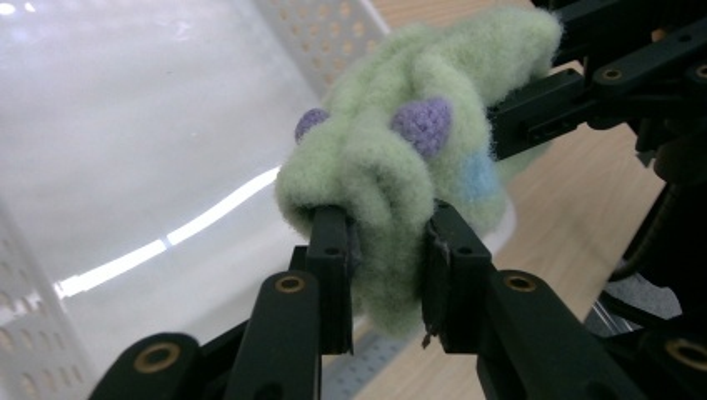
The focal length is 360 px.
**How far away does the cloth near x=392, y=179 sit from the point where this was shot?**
3.2in

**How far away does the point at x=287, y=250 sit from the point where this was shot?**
8.6in

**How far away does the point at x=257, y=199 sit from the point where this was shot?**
8.8in

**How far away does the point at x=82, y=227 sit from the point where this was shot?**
7.0in

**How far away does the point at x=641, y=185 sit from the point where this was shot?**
16.8in

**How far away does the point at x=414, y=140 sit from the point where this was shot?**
3.3in

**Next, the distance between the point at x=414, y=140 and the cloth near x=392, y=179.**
0.4in

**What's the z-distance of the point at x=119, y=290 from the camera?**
6.8in

